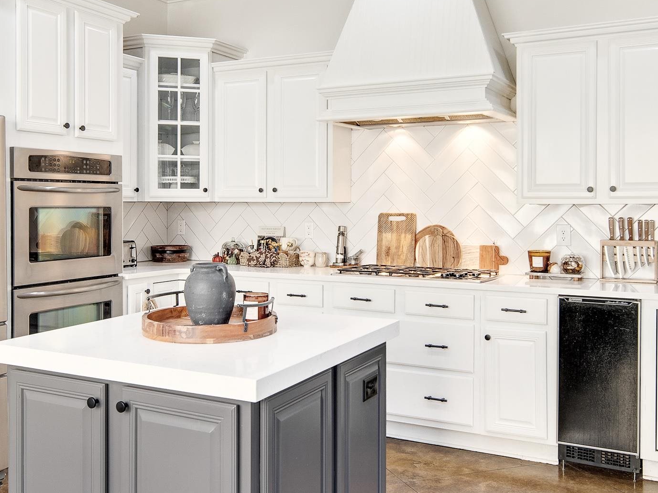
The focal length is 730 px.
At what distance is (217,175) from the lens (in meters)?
4.91

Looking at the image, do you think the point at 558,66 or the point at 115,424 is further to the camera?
the point at 558,66

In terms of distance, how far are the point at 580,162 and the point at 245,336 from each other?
95.5 inches

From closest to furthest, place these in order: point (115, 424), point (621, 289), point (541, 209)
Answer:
point (115, 424)
point (621, 289)
point (541, 209)

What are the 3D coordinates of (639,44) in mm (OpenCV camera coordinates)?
(1596, -1040, 3682)

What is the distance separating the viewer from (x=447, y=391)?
3.96 metres

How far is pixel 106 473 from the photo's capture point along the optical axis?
206cm

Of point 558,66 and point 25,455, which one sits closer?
point 25,455

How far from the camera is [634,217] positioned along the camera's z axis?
4019 millimetres

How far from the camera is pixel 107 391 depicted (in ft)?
6.71

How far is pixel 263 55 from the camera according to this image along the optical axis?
512cm

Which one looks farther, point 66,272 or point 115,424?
point 66,272

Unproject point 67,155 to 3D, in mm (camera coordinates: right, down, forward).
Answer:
(-1349, -476, 3752)

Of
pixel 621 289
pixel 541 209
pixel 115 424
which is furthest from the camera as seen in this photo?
pixel 541 209

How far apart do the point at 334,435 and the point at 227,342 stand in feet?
1.43

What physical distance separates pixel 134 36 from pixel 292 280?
203 cm

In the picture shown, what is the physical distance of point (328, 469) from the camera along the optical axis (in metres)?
2.19

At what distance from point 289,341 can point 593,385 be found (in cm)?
203

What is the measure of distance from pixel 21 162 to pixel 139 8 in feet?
7.01

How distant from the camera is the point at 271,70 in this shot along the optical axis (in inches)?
186

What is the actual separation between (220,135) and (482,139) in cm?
174

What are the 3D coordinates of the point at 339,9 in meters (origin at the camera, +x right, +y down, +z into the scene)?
(0.07, -1.60, 4.84)

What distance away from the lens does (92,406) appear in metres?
2.05
